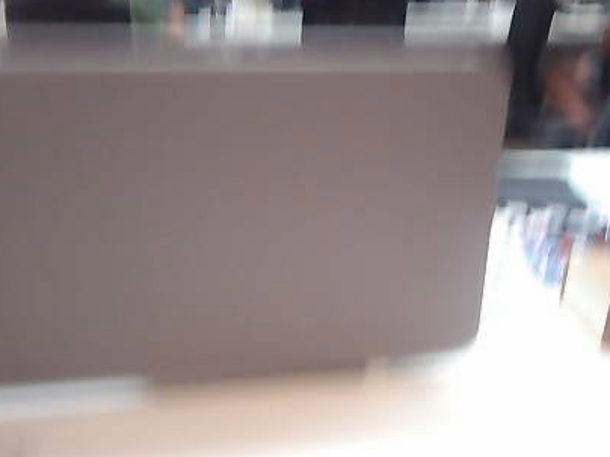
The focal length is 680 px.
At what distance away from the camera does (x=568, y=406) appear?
67.0 cm

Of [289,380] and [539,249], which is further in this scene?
[539,249]

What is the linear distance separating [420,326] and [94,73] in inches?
14.66

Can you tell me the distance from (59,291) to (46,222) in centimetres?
6.3

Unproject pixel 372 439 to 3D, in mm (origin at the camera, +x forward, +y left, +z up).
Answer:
(624, -62, -194)

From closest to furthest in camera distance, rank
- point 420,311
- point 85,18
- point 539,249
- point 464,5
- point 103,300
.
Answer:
point 103,300 < point 420,311 < point 539,249 < point 85,18 < point 464,5

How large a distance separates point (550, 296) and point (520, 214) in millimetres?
291

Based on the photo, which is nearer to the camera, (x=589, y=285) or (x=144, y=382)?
(x=144, y=382)

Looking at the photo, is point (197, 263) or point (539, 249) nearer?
point (197, 263)

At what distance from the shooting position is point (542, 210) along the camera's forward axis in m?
1.18

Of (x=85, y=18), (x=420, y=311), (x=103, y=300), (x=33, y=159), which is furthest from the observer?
(x=85, y=18)

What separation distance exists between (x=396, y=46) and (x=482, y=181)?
14.6 centimetres

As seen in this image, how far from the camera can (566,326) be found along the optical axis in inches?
32.21

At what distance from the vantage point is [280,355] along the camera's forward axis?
0.66m

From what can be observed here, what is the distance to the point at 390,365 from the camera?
0.74m

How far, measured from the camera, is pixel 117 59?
55.0 cm

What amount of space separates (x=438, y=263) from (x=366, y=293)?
2.96 inches

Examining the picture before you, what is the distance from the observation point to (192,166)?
0.58m

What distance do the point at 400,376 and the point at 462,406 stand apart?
0.253 feet

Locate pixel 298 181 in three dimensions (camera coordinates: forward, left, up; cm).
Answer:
(59.7, 0.6, 4.1)

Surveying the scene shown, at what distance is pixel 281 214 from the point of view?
60.4 centimetres

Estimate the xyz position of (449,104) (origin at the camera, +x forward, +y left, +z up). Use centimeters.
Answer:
(59.8, -12.6, 10.9)

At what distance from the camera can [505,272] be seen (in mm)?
960
